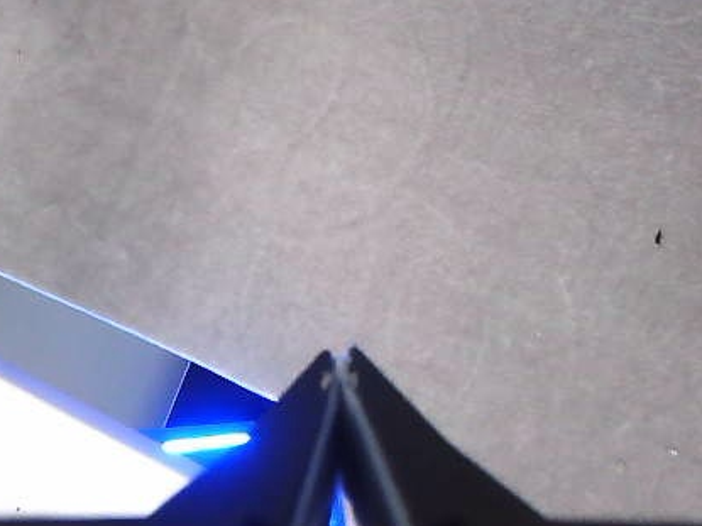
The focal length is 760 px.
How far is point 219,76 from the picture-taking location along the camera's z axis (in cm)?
38.5

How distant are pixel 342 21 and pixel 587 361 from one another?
0.639 feet

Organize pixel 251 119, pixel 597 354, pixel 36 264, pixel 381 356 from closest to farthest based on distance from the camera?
pixel 597 354 < pixel 381 356 < pixel 251 119 < pixel 36 264

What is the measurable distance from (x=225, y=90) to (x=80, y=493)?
215mm

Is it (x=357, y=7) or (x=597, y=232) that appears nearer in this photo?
(x=597, y=232)

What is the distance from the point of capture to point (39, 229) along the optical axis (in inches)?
16.21

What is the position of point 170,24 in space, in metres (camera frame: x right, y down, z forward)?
(-0.095, -0.126, 0.395)

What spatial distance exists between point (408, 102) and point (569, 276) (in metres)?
0.108

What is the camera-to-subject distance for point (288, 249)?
36.9 centimetres

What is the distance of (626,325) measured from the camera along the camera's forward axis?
322 millimetres

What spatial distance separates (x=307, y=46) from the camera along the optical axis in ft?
1.219

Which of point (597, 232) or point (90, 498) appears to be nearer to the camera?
point (597, 232)

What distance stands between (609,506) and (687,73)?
0.183 m

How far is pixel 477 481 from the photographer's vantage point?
0.291 feet

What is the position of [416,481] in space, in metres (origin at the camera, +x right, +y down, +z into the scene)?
(0.007, 0.025, 0.088)

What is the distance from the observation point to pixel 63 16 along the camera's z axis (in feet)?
1.364

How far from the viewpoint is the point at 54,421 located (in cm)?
39.6

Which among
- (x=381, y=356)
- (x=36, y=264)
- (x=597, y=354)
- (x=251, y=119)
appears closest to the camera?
(x=597, y=354)

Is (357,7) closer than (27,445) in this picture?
Yes

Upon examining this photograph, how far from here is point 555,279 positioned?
1.087ft

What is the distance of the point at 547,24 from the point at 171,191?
0.200 m

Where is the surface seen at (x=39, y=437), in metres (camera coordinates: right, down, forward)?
(-0.160, 0.090, 0.398)

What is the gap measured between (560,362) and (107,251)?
23.3cm
